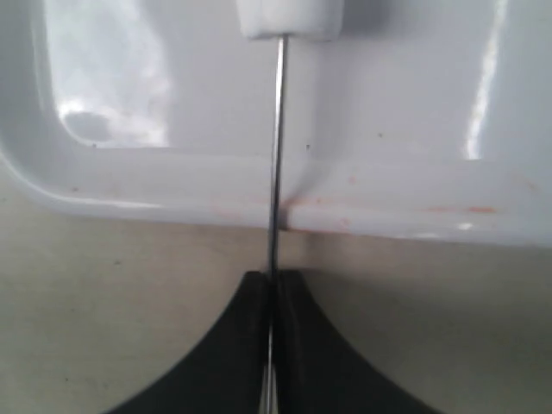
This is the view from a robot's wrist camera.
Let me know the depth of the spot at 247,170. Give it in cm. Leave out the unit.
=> 12.1
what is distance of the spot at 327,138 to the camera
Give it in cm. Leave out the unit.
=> 11.6
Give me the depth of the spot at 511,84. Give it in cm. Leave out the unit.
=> 10.5
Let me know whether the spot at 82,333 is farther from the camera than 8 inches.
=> Nope
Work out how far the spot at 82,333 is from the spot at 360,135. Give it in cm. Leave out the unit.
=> 11.3
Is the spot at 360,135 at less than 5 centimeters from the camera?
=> Nope
